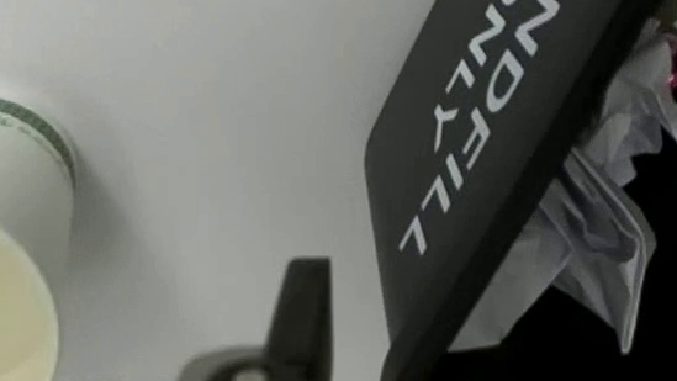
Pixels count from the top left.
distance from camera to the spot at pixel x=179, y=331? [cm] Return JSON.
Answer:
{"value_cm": 37.6}
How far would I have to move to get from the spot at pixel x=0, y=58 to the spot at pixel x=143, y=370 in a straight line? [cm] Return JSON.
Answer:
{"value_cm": 14.1}
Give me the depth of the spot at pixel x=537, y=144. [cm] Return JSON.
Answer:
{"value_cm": 18.1}
